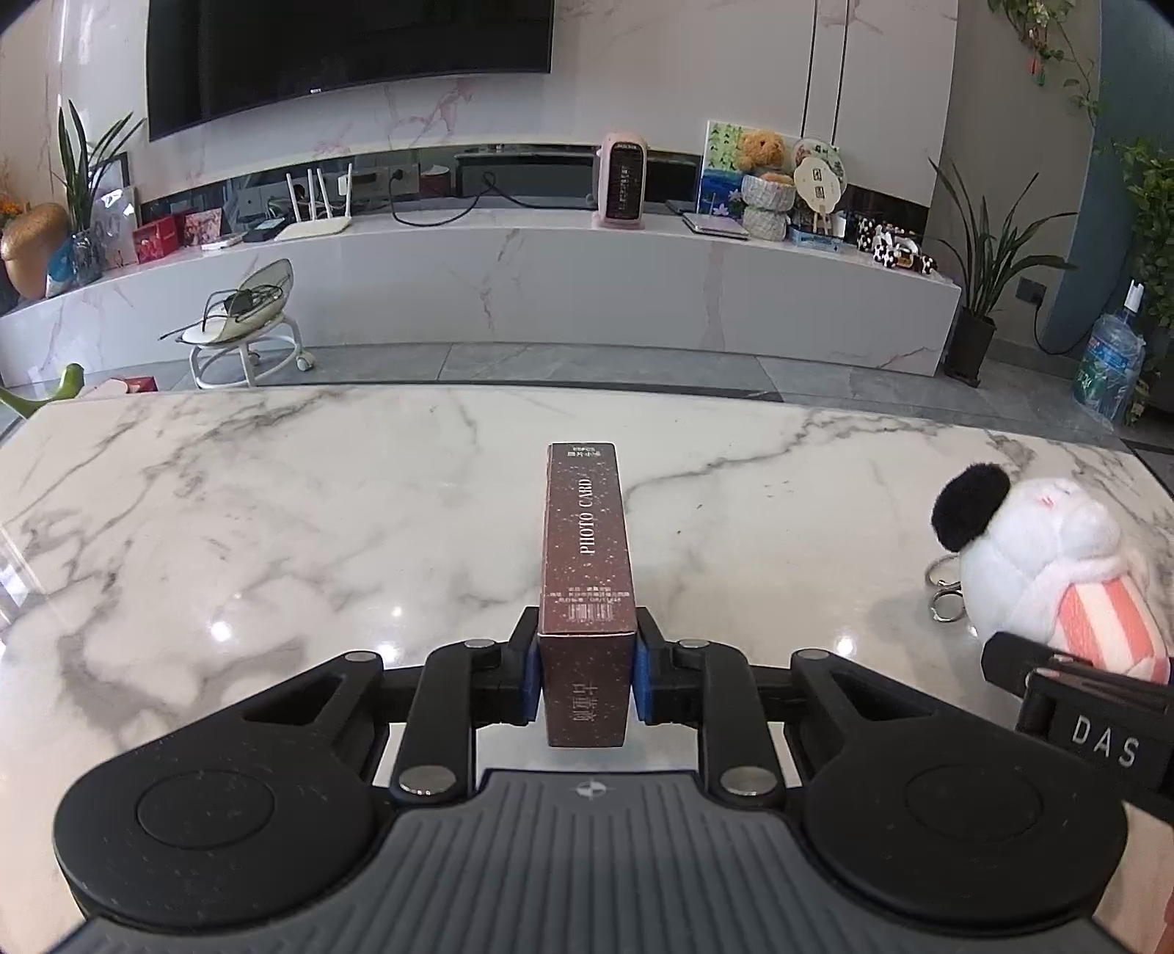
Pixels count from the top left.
(1) Ignore everything else; how wide is the brown rectangular carton @ <588, 607>? (Unit: m) Reply in plain English.
Solution: Around 0.021 metres, I'd say.
(2) Can you see whether the wall-mounted television @ <356, 48> or the brown rectangular carton @ <588, 607> is farther from the camera? Reply in plain English.
Solution: The wall-mounted television.
(3) what is distance of the long white marble-look console @ <499, 273> to the camera
(Unit: m) Reply in plain English.
Solution: 1.235 metres, roughly.
